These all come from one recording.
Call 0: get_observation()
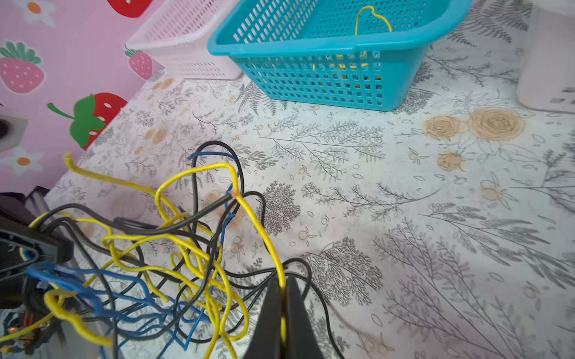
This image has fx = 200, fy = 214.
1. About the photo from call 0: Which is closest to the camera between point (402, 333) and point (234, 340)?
In the depth comparison of point (402, 333) and point (234, 340), the closer one is point (402, 333).
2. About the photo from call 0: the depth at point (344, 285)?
In camera coordinates, point (344, 285) has a depth of 175 mm.
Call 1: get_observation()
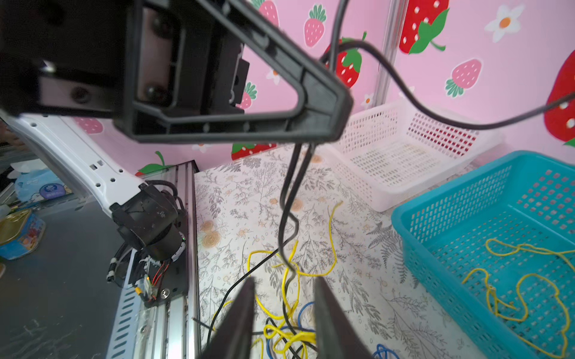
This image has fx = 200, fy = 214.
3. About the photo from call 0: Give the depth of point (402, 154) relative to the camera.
The camera depth at point (402, 154) is 209 mm.
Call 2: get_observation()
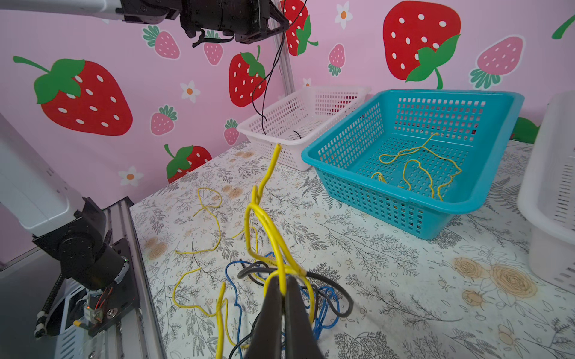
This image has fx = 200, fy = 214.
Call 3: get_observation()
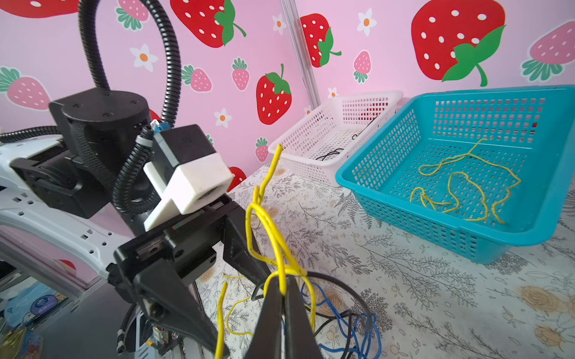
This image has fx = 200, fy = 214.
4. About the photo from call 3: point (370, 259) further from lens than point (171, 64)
yes
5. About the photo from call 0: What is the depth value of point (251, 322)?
Relative to the camera, point (251, 322) sits at a depth of 188 mm.
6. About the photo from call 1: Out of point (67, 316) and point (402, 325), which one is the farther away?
From the camera's viewpoint, the farther of point (67, 316) and point (402, 325) is point (67, 316).
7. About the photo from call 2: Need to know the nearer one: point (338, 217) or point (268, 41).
In the comparison between point (338, 217) and point (268, 41), the closer to the camera is point (338, 217).
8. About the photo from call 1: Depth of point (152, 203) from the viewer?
Point (152, 203) appears at a camera distance of 335 mm.
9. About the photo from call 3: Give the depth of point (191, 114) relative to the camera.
The photo places point (191, 114) at a depth of 655 mm.
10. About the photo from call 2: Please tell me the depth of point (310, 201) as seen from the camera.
Point (310, 201) sits 432 mm from the camera.
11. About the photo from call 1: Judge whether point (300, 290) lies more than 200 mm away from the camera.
yes
